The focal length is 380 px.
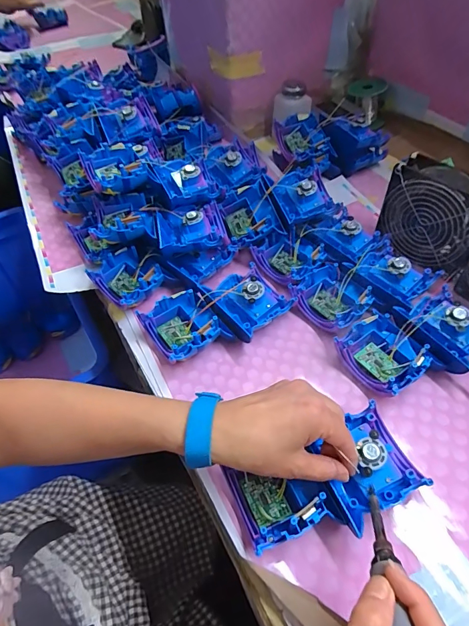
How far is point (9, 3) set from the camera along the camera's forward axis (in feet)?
3.722

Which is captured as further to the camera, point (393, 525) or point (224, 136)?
point (224, 136)

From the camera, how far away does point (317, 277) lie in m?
0.477

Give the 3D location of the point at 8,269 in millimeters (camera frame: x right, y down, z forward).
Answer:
(-507, -97, 862)

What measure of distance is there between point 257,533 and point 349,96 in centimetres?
74.6

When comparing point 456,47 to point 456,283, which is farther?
point 456,47

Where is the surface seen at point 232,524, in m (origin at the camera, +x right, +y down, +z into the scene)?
(-0.002, 0.182, 0.332)

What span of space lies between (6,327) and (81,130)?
581 mm

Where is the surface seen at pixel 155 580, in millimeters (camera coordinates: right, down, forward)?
(-105, 356, 514)

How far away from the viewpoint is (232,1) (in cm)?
57.7

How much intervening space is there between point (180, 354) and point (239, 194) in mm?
246

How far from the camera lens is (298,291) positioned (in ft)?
1.534

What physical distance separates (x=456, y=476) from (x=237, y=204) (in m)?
0.401

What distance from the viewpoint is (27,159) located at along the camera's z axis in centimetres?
71.3

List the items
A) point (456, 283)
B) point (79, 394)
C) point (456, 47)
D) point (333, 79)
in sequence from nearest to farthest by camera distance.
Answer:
point (79, 394)
point (456, 283)
point (456, 47)
point (333, 79)

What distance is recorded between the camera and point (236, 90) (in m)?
0.672

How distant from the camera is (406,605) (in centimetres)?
22.6

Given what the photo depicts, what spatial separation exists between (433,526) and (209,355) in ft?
0.867

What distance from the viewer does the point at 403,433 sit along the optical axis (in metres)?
0.378

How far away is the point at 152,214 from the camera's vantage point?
0.506 meters

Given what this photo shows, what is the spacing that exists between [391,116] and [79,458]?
765 mm

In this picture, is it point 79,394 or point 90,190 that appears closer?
point 79,394

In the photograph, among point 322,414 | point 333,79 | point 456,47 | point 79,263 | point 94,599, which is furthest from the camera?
point 333,79
